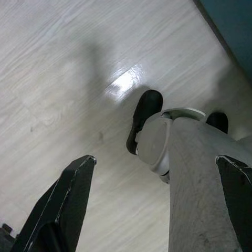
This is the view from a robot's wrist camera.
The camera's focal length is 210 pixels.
How far apart, point to point, are the point at x=13, y=155 and the pale floor seen at x=40, y=69? A rough figure will do.
258 mm
Tell me if the point at x=156, y=108 is nearer to the camera than 1000 mm. Write 1 for yes and 0 for no.
1
Does the pale floor seen at x=40, y=69 lie beyond 300 mm of the camera? Write 1 for yes and 0 for no.
1
Please report the distance between the lens and the point at x=151, y=39. A rough figure will do.
573 mm
How far from the camera would you say the point at x=228, y=120 is? A rough figure will do.
628 mm
Report the depth value at the point at x=114, y=45. A rough figure will do.
569 mm
Along the viewing direction, how far away is the point at x=213, y=67? A rough figure will do.
585 mm
For the log: distance between the point at x=213, y=67 and the point at x=156, y=108? A rough figure will do.
204 mm
